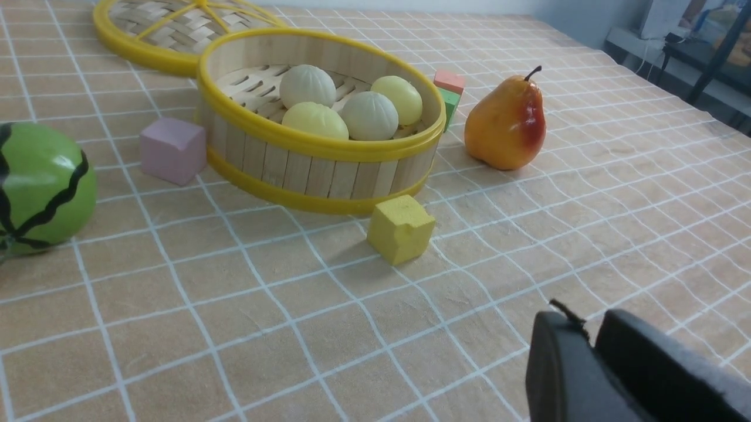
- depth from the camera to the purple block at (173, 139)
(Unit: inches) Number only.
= 15.4
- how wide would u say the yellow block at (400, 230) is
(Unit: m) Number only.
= 0.054
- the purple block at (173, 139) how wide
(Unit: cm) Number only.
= 5.1
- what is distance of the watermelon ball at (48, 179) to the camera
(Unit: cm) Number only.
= 29.1
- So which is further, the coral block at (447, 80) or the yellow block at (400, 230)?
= coral block
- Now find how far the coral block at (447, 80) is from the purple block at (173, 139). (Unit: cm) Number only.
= 33.7
